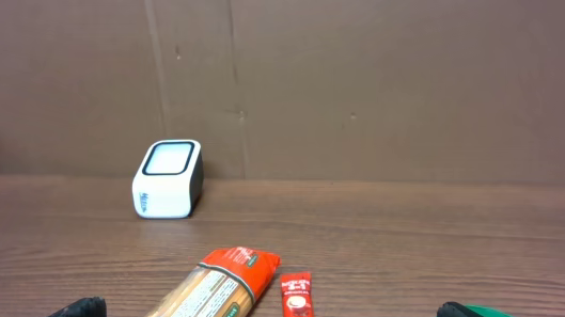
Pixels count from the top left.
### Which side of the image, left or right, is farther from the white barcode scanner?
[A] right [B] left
[A]

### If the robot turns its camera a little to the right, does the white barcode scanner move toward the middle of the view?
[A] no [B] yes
[A]

